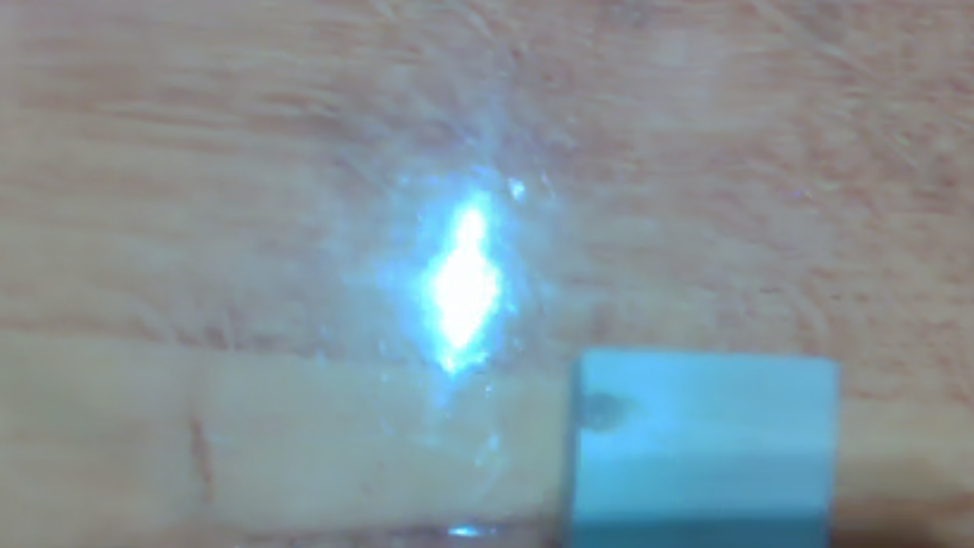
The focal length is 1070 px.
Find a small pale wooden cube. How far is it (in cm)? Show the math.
Position in the image: (703, 425)
Edge pixels: (574, 468), (831, 482)
Span in pixels = √((831 - 574)² + (482 - 468)²) = 257 px
Physical span ≈ 6.2 cm
Distance from the camera = focal length × physical span / span in pixels = 1070 × 6.2 / 257 = 25.8 cm
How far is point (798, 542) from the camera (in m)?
0.259
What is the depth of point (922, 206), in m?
0.259
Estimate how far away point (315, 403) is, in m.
0.258
